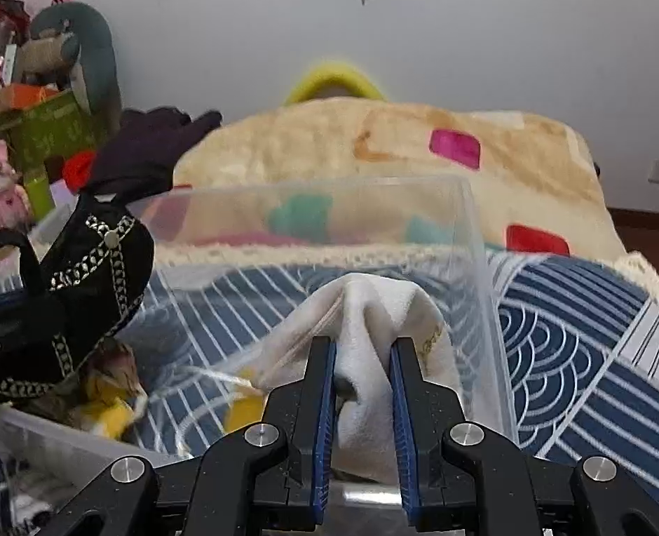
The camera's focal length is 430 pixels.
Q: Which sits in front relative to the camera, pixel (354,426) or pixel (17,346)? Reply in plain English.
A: Going with pixel (354,426).
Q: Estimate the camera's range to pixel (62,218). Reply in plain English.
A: Depth: 24.8cm.
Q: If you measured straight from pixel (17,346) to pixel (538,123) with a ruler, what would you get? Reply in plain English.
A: It's about 81.5cm.
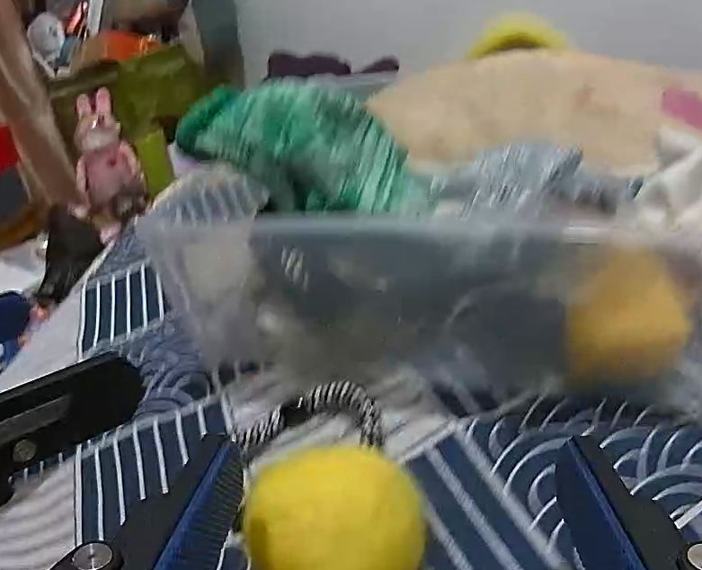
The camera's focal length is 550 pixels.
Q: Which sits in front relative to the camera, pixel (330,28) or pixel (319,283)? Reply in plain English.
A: Going with pixel (319,283).
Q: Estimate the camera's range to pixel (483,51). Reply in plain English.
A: Depth: 145.1cm.
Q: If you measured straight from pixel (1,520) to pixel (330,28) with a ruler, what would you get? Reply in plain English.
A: It's about 168.0cm.
